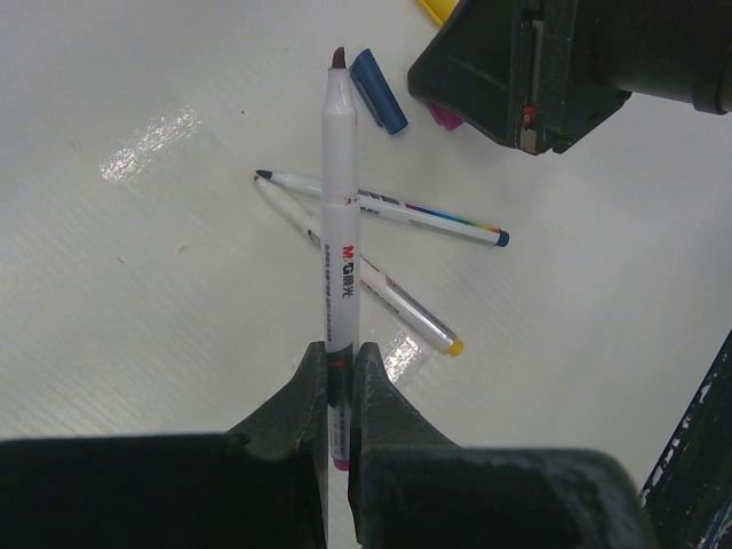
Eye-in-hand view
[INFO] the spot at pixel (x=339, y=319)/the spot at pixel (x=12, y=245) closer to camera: The spot at pixel (x=339, y=319).
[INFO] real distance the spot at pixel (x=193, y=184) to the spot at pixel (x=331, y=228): 0.108 meters.
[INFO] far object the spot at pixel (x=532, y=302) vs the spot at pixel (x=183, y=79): The spot at pixel (x=532, y=302).
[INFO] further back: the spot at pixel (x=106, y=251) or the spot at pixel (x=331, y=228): The spot at pixel (x=106, y=251).
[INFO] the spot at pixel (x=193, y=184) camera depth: 0.191 meters.
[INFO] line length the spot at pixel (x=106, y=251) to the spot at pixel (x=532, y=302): 0.213 meters.
